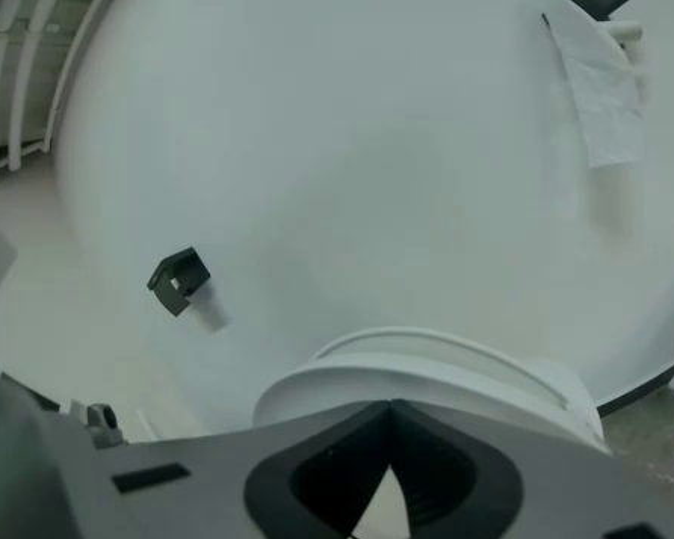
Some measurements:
[INFO] the surface at x=355, y=156 to the surface at x=411, y=325 straight line (inches): 14.6
[INFO] camera range to the surface at x=355, y=156 (inches): 15.9
[INFO] measured distance the surface at x=532, y=212 to the surface at x=219, y=384 (inches): 46.8
